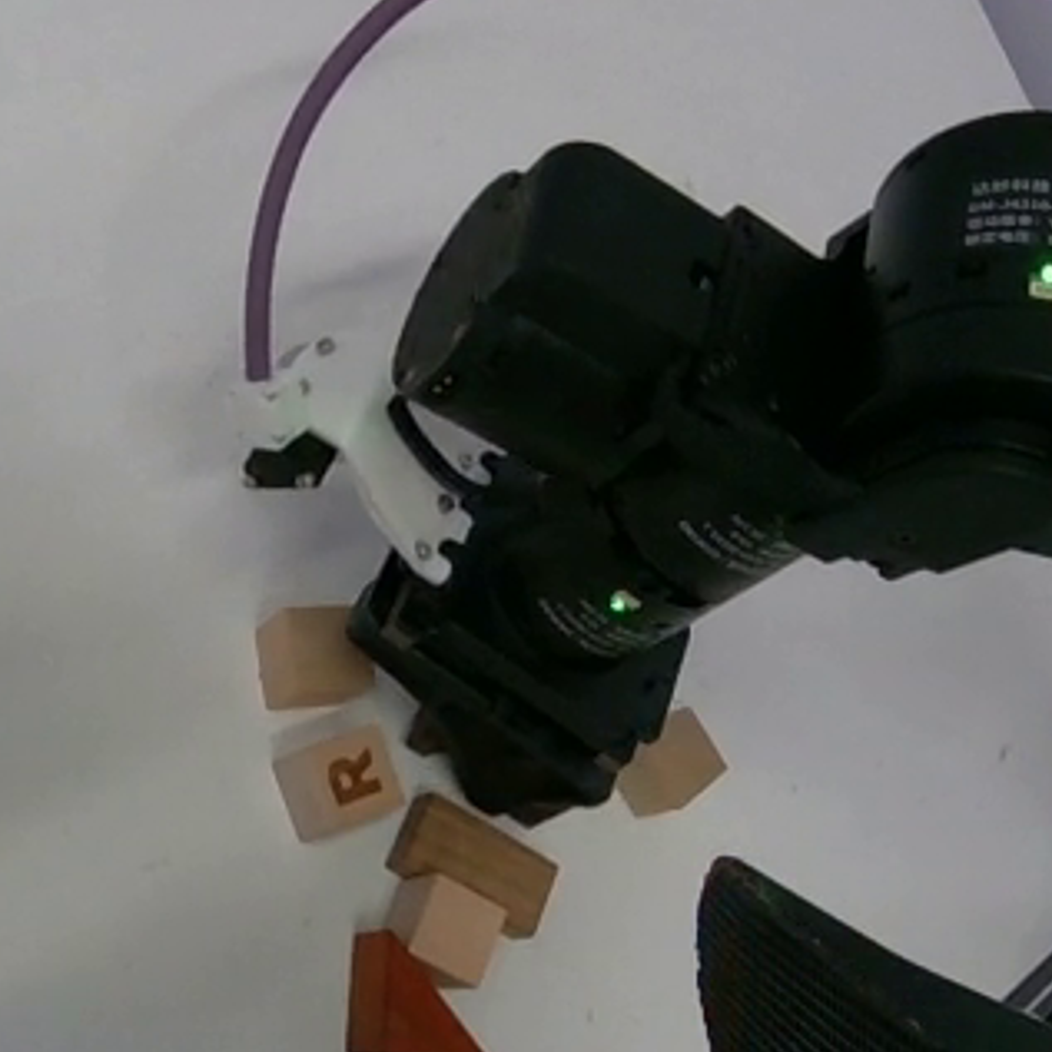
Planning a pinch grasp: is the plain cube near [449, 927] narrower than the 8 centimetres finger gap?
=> yep
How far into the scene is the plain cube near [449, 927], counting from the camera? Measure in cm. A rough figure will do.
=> 44
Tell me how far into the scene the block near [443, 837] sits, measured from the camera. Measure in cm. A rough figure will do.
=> 46
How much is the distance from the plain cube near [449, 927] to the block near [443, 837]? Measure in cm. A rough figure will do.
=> 4
